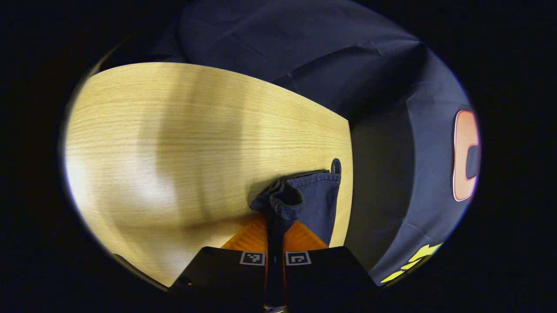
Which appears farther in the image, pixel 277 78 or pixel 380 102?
pixel 277 78

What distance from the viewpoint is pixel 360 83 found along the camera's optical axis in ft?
0.882

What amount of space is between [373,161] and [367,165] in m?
0.023

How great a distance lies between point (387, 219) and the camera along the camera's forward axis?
0.263 meters

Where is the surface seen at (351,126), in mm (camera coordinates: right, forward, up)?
(213, 351, 113)

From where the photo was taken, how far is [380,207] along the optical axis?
0.287m

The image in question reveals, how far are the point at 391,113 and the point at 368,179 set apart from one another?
212mm

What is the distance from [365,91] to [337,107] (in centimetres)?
11.2

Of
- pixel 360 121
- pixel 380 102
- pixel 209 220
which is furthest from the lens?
pixel 360 121

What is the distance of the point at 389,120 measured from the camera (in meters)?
0.250

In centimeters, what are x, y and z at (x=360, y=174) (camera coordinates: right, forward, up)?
(23.4, 34.2, -4.6)

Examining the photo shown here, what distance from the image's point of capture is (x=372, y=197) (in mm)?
312

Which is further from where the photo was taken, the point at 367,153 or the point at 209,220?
the point at 367,153

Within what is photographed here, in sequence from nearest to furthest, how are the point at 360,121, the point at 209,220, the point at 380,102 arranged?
the point at 209,220
the point at 380,102
the point at 360,121

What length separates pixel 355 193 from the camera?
1.157 ft

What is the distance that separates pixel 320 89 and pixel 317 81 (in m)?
0.032

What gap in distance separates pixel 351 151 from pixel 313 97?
22.6 cm

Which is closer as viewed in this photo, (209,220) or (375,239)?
(209,220)

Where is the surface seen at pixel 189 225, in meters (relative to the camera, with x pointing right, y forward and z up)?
(-0.076, 0.091, -0.064)

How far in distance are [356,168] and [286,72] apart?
37.2 centimetres

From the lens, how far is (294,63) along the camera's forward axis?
0.293 meters

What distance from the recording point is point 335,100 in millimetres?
356

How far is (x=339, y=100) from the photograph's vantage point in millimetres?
349
